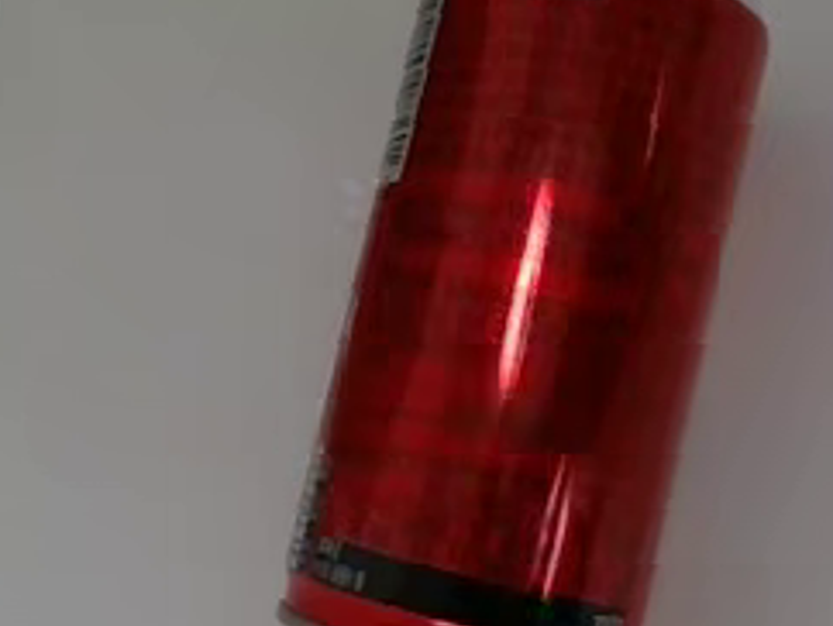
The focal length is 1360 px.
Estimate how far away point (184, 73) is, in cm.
27.6
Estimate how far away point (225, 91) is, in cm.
26.9
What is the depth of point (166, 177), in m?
0.27
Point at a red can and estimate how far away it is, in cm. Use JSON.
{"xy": [521, 355], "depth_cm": 17.6}
